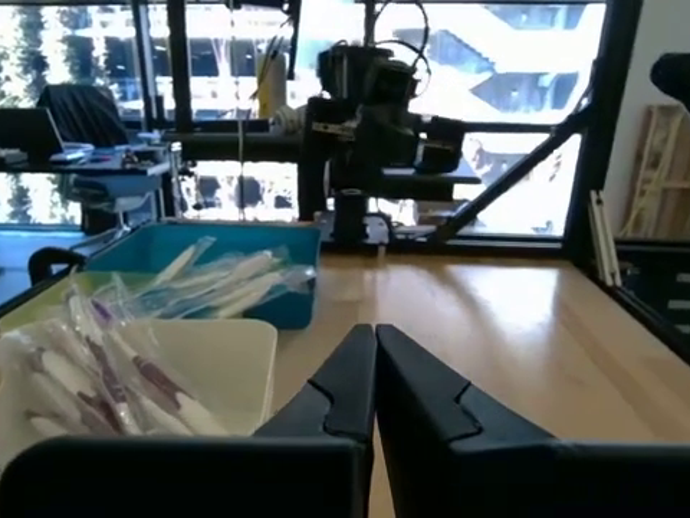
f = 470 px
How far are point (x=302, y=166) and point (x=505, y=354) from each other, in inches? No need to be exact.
Just about 31 in.
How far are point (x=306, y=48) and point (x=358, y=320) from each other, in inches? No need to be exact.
Just about 34 in.
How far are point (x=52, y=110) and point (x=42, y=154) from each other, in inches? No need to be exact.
Just about 37 in.
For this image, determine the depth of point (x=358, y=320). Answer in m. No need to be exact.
Point (x=358, y=320) sits about 0.54 m away.
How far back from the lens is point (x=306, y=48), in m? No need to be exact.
Around 1.15 m.
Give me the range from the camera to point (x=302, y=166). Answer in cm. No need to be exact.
115 cm from the camera.
